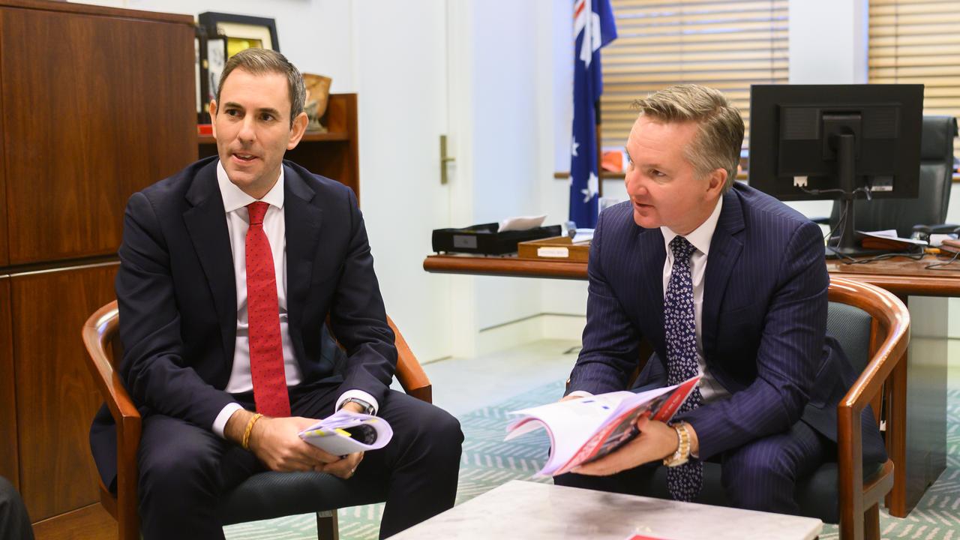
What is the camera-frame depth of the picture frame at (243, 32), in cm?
419.1
